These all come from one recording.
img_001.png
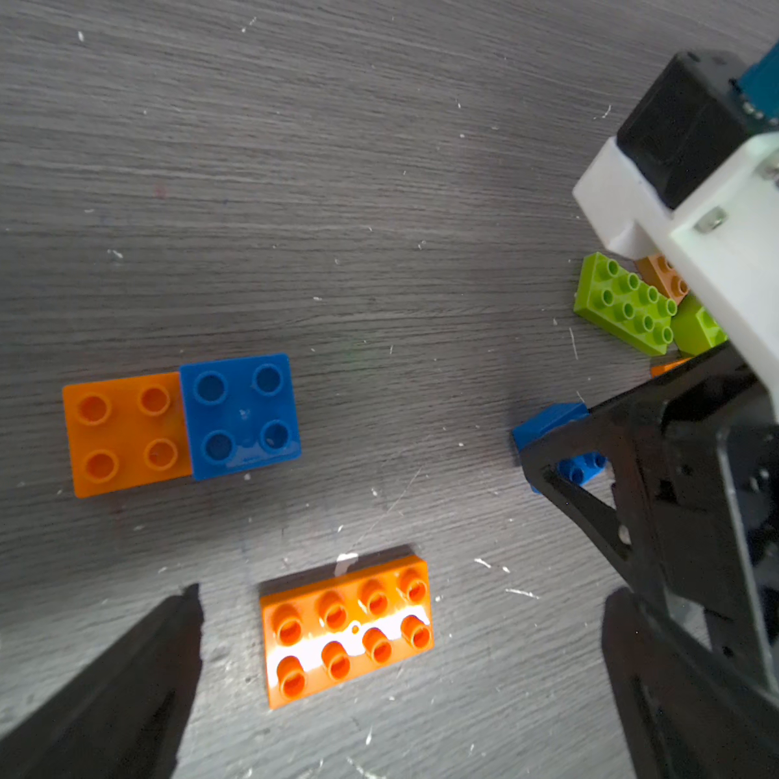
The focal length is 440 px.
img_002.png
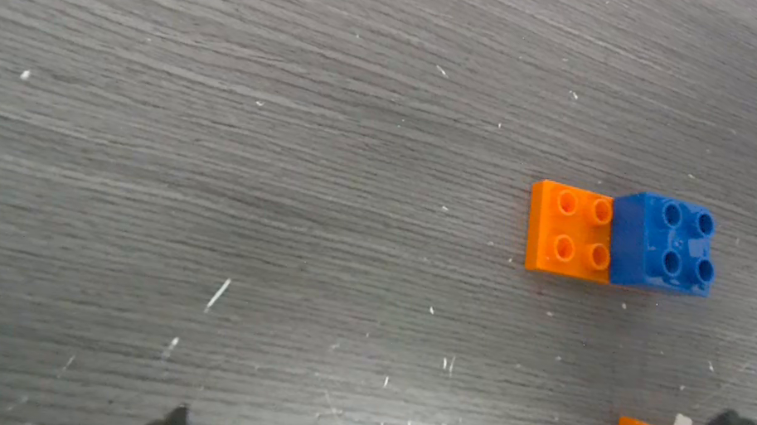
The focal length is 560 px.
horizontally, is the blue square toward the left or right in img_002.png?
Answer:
right
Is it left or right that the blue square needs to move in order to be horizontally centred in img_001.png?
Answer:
right
